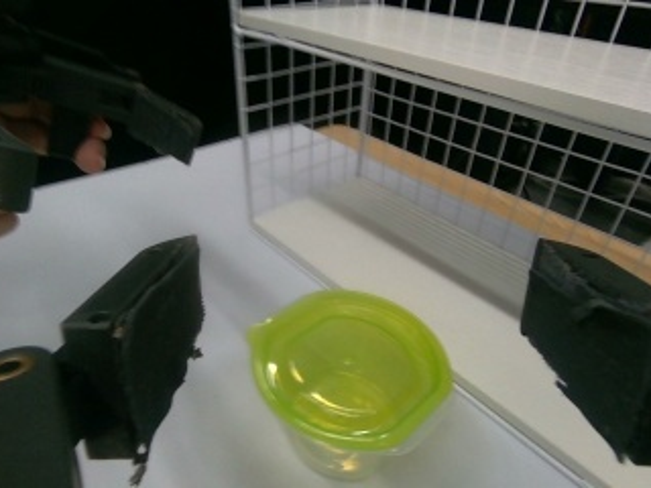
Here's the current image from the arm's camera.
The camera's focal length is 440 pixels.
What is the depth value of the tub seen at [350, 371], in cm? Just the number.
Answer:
24.8
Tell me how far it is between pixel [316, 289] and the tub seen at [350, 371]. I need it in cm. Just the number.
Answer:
13.7
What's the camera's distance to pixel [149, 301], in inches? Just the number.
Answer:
2.5
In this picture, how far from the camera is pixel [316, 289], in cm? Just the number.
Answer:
37.9
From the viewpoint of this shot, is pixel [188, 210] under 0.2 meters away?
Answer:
no
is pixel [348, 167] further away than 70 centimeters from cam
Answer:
no
